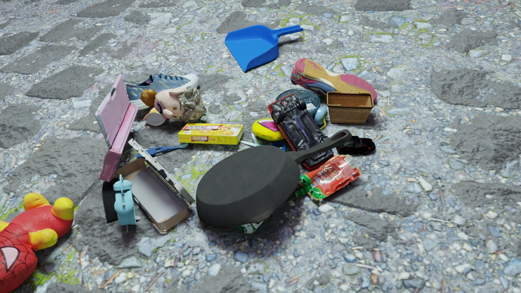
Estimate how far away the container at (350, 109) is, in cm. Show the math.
Edge pixels: (326, 104), (373, 105)
Actual span across the line of sight ≈ 12.0 cm
Span in the image = √((373 − 326)² + (105 − 104)²) = 47 px
Focal length ≈ 370 px
Distance from the camera = focal length × actual span ÷ span in the image = 370 × 12.0 ÷ 47 = 94.5 cm
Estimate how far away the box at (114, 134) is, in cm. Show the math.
Edge pixels: (120, 74), (105, 181)
Actual span across the line of sight ≈ 25.5 cm
Span in the image = √((120 − 105)² + (181 − 74)²) = 108 px
Distance from the camera = focal length × actual span ÷ span in the image = 370 × 25.5 ÷ 108 = 87.4 cm
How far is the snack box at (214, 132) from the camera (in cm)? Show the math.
Edge pixels: (178, 132), (242, 134)
Actual span across the line of sight ≈ 16.3 cm
Span in the image = √((242 − 178)² + (134 − 132)²) = 64 px
Distance from the camera = focal length × actual span ÷ span in the image = 370 × 16.3 ÷ 64 = 94.2 cm
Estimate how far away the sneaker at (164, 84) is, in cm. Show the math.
Edge pixels: (129, 100), (197, 76)
Actual span across the line of sight ≈ 21.0 cm
Span in the image = √((197 − 129)² + (100 − 76)²) = 72 px
Distance from the camera = focal length × actual span ÷ span in the image = 370 × 21.0 ÷ 72 = 107.9 cm
